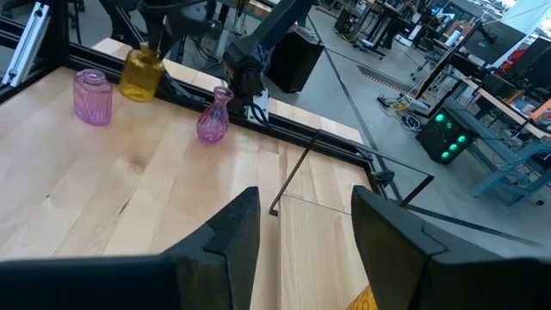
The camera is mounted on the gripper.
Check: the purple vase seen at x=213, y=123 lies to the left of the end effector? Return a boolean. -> true
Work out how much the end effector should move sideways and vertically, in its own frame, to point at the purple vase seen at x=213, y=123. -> left by 0.132 m / down by 0.075 m
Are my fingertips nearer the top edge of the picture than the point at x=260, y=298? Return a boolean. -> true
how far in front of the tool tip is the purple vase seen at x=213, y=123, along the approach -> 0.421 m
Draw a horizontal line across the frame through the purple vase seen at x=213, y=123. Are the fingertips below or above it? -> below
